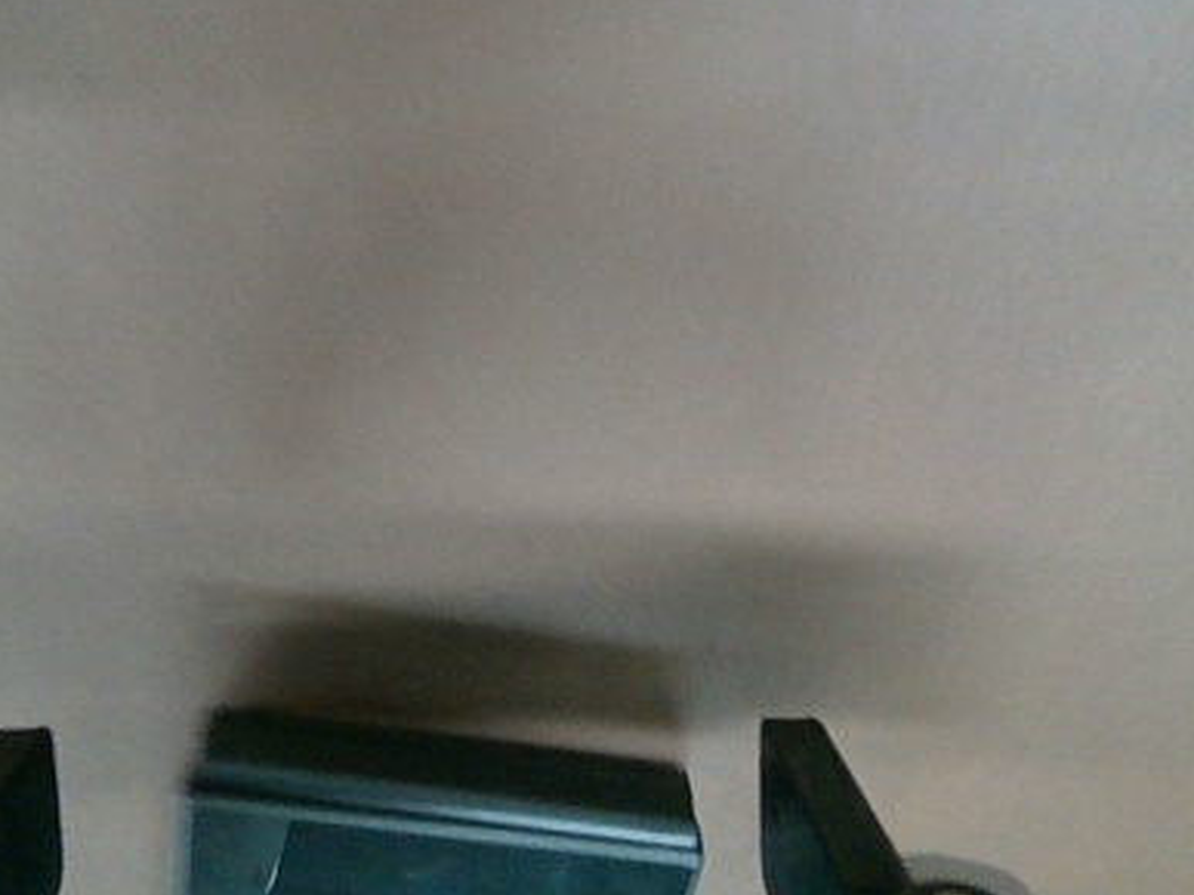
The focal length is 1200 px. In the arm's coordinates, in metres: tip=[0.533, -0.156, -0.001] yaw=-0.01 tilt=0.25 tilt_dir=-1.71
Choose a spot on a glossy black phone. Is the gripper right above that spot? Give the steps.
Glossy black phone: pixel (436, 893)
Going straight down, the gripper lands at: (410, 745)
Gap right in the image ≈ 0.005 m
Gap up in the image ≈ -0.009 m
Image right, in the arm's axes = (cos(yaw), sin(yaw)) = (cos(-0.01), sin(-0.01)) = (1.000, -0.010)
Image up, in the arm's axes = (-sin(yaw), cos(yaw)) = (0.010, 1.000)
Move = gap right × image right + gap up × image up = 0.005 × (1.000, -0.010) + (-0.009) × (0.010, 1.000) = (0.005, -0.009) m
Target = tip + move = (0.533, -0.156) + (0.005, -0.009) = (0.538, -0.165) m
Distance to move = √(0.005² + (-0.009)²) = 0.010 m
Lined up (within 0.02 m)? 0.010 < 0.02, so yes
